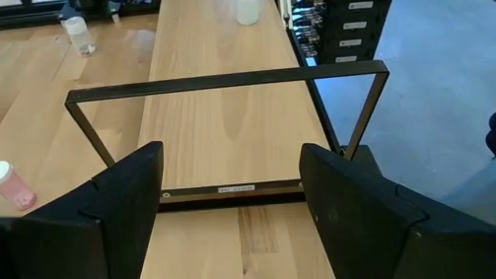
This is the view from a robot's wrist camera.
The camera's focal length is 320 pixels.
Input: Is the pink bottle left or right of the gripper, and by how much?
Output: 213 millimetres to the left
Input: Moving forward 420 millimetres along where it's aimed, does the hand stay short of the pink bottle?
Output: No
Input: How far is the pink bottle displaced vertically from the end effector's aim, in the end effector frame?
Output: 120 millimetres down
